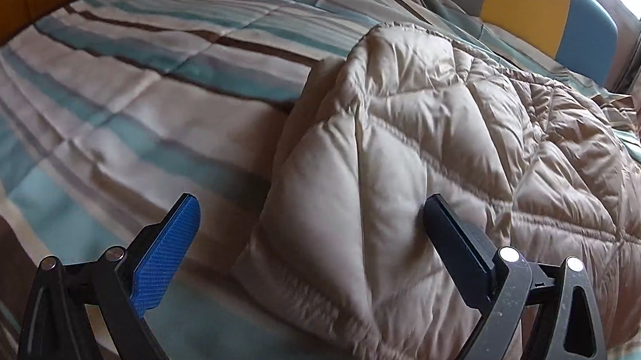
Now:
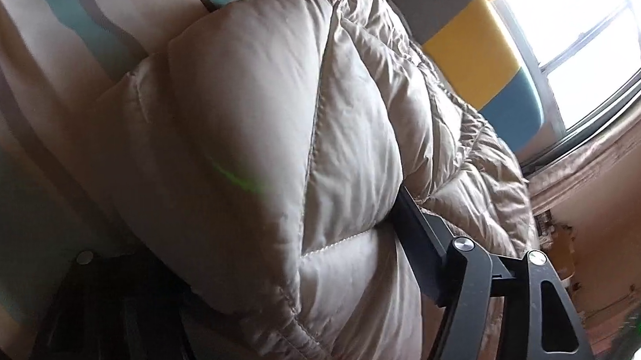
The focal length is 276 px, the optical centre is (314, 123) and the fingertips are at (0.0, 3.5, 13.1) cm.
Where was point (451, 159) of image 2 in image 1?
[519, 156]
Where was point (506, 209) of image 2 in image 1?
[592, 169]
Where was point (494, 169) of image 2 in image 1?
[573, 133]
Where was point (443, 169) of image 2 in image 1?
[515, 170]
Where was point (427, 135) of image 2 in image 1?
[488, 150]
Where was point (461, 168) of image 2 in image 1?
[536, 153]
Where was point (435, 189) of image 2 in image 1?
[515, 191]
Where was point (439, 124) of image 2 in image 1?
[498, 131]
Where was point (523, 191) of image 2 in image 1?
[605, 140]
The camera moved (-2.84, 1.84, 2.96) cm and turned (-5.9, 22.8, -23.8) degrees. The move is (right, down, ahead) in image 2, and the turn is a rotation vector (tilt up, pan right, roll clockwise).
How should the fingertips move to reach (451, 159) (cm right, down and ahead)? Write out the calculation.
Match in image 1: (519, 156)
Lens distortion: too large to triangulate
Depth by eye ≈ 15.5 cm
Right of the camera ≈ 8.5 cm
Down from the camera ≈ 2.2 cm
Offset = (right, down, depth) - fingertips = (8.5, 2.2, 15.5) - (0.0, 3.5, 13.1) = (8.5, -1.3, 2.4) cm
Between the fingers? no
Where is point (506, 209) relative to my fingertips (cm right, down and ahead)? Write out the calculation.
Match in image 1: (592, 169)
Lens distortion: too large to triangulate
Depth by eye ≈ 16.0 cm
Right of the camera ≈ 14.2 cm
Down from the camera ≈ 6.4 cm
Offset = (right, down, depth) - fingertips = (14.2, 6.4, 16.0) - (0.0, 3.5, 13.1) = (14.2, 2.9, 2.9) cm
Between the fingers? no
